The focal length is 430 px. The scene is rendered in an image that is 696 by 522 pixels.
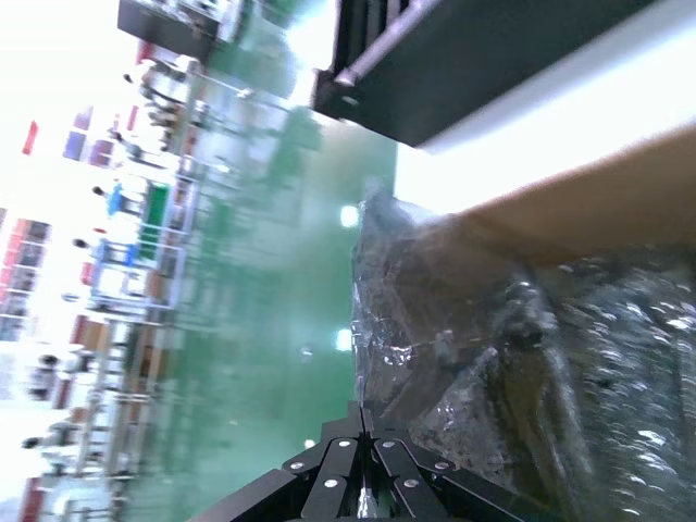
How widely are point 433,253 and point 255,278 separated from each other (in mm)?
3160

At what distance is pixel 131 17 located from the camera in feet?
19.339

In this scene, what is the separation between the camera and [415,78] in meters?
0.458

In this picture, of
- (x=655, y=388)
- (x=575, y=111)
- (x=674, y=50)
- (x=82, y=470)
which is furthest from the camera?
(x=82, y=470)

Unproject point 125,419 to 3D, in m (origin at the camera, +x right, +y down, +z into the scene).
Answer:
(-2.667, 1.947, 5.140)

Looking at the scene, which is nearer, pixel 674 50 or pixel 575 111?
pixel 674 50

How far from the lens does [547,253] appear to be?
31.1 cm

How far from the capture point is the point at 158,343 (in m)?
5.482

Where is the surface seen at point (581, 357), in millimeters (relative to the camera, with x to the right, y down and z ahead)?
(162, 67, 291)

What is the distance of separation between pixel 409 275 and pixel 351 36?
0.392m

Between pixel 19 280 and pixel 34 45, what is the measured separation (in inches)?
115.66

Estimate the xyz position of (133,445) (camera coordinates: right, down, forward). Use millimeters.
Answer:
(-2605, 2291, 5197)

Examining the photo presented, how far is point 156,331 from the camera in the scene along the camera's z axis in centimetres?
545.7

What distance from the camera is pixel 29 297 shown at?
17.877 feet

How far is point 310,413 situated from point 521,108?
2061mm

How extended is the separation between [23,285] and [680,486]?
6854 mm

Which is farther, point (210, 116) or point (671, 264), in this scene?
point (210, 116)

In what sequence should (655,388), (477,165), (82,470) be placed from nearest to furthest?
1. (655,388)
2. (477,165)
3. (82,470)

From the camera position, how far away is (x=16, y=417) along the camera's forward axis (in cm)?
511.7

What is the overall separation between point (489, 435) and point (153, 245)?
569.4cm

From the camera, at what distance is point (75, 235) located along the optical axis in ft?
17.938

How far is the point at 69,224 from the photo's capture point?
5497mm

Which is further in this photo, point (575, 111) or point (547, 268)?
point (575, 111)
